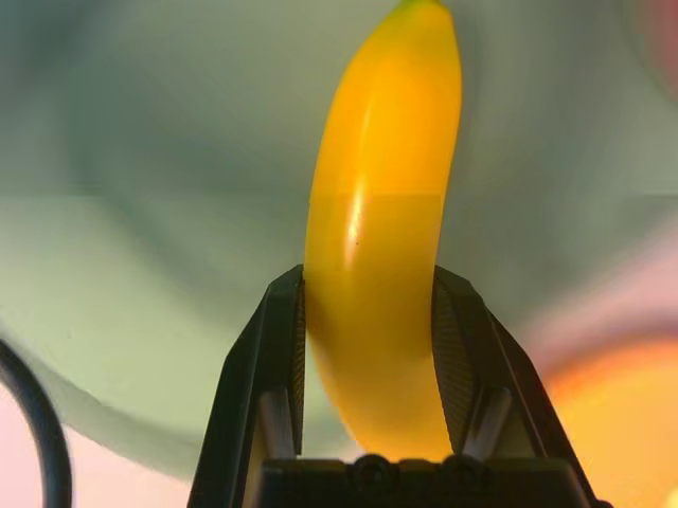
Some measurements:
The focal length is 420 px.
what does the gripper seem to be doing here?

picking up or placing a banana

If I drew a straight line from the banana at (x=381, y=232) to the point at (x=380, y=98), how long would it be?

approximately 3.2 cm

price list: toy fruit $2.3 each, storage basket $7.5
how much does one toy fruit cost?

$2.3

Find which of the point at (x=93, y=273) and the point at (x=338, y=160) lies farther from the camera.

the point at (x=93, y=273)

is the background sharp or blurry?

pretty blurry

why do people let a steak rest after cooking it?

resting helps the meat hold onto its juices when you cut it.

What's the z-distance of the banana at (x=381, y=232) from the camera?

approximately 10.4 cm

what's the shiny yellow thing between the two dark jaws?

it's a banana, probably a toy one.

